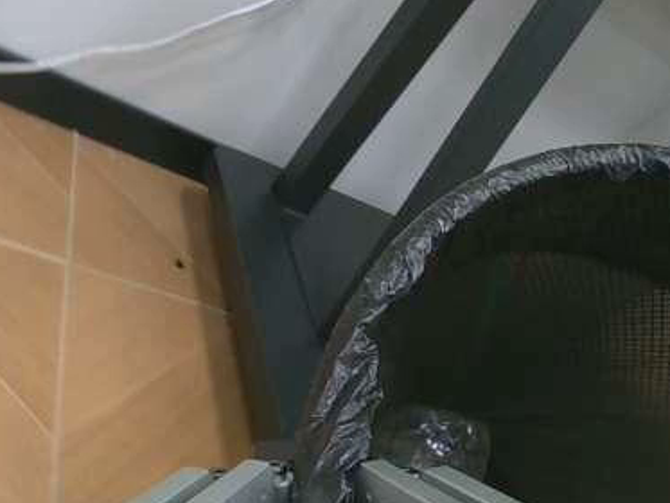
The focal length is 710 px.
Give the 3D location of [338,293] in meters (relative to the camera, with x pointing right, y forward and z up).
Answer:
(0.003, 0.730, -0.043)

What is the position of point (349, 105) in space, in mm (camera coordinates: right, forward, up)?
(14, 747, 151)

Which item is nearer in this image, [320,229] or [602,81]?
[320,229]

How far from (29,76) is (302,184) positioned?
12.88 inches

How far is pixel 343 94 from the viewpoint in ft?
2.52

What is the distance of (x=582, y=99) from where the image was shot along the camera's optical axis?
0.99 meters

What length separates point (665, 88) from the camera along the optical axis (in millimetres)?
1008

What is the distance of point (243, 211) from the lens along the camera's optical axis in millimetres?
747

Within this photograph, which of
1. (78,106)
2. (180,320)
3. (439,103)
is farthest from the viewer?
(439,103)

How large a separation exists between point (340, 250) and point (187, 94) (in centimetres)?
26.2

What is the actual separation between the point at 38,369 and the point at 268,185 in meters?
0.36

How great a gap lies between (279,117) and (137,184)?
19.6 cm

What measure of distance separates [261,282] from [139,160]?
0.972 ft

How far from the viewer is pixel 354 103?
2.435ft

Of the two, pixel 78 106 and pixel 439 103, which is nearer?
pixel 78 106

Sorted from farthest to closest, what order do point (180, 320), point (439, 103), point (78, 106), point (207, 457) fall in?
point (439, 103), point (78, 106), point (180, 320), point (207, 457)

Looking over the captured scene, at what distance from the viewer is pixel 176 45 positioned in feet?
2.62

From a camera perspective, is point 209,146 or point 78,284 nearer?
point 78,284

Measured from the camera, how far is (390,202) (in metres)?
1.02

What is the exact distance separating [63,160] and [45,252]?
15.9cm

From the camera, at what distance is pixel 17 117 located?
2.545ft

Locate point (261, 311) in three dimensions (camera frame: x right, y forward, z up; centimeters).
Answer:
(-6.7, 63.7, -5.4)

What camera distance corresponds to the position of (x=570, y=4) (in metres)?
0.56
